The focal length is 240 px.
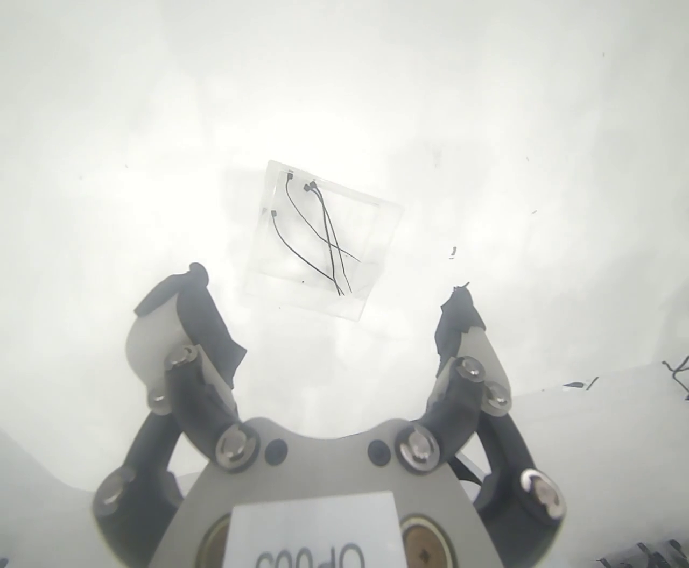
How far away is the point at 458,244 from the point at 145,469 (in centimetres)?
24.5

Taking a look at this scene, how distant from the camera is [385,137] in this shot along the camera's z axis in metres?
0.18

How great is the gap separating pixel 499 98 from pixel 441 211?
87 mm

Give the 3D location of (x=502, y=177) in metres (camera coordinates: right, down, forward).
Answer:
(0.144, -0.088, 0.202)

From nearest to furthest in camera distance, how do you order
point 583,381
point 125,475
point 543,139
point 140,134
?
point 125,475, point 140,134, point 543,139, point 583,381

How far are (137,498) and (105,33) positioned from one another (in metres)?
0.25

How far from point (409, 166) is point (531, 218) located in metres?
0.13

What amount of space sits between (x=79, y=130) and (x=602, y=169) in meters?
0.41

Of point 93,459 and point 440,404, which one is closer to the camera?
point 440,404

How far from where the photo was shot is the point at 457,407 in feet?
0.23

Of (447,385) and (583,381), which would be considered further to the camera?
(583,381)

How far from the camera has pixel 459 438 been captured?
6.5 centimetres

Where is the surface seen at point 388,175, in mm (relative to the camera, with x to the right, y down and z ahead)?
(47, -86, 194)

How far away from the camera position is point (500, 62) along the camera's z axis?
172 millimetres

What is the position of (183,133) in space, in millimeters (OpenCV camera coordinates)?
(-106, -107, 172)

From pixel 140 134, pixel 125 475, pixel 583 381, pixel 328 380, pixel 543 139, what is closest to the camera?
pixel 125 475

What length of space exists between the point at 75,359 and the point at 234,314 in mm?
160

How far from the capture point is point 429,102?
0.18 metres

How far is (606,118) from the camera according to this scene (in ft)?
0.63

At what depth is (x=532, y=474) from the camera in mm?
64

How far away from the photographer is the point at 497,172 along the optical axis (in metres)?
0.20

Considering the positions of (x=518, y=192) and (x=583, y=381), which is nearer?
(x=518, y=192)

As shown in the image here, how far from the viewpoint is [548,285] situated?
247mm
